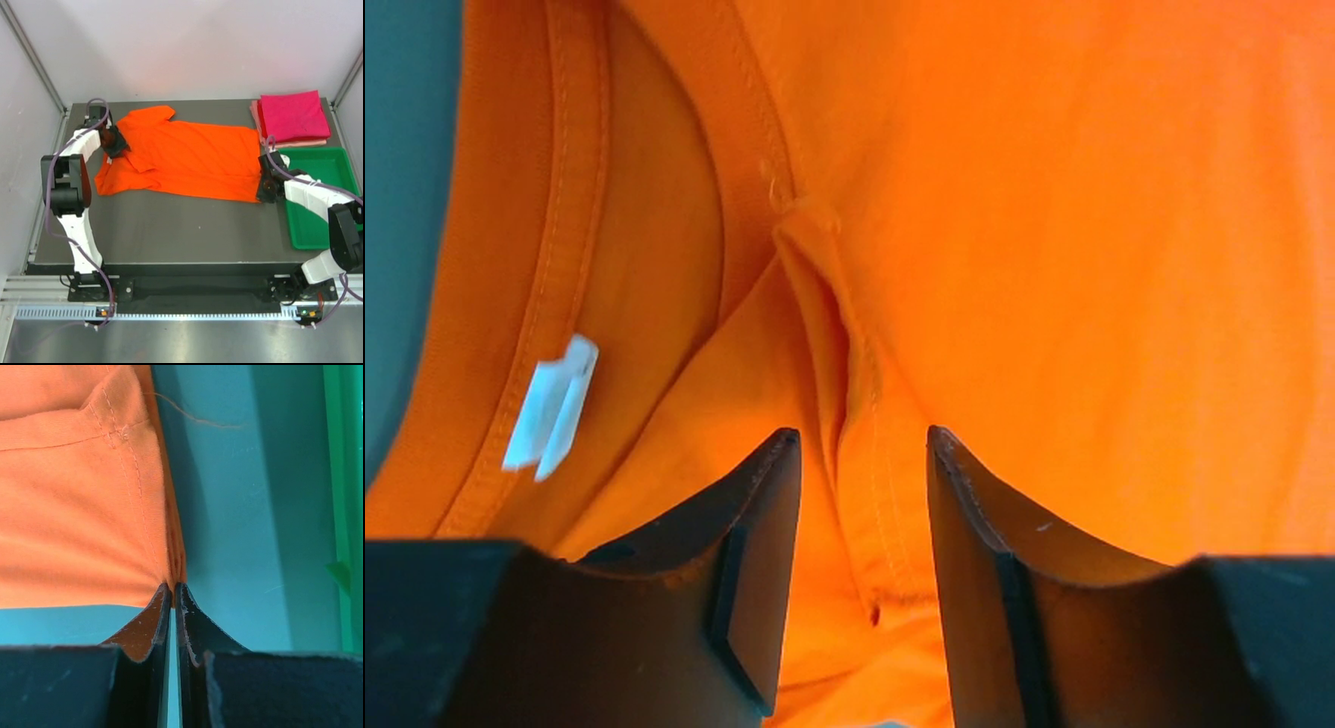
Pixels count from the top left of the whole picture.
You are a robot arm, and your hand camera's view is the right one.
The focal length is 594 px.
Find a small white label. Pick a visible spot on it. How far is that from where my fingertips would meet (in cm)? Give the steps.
Where the fingertips would meet: pixel (861, 442), depth ≈ 14.9 cm
Small white label: pixel (551, 403), depth ≈ 14.3 cm
Ahead = object depth − fingertip depth = 14.3 − 14.9 = -0.6 cm
Right of the fingertips ≈ -7.5 cm
Down from the fingertips ≈ -1.0 cm
Total distance = √(ahead² + right² + down²) = √((-0.6)² + (-7.5)² + (-1.0)²) = 7.6 cm
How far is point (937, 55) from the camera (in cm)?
14.6
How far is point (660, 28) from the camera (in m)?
0.122
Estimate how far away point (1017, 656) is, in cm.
6.0
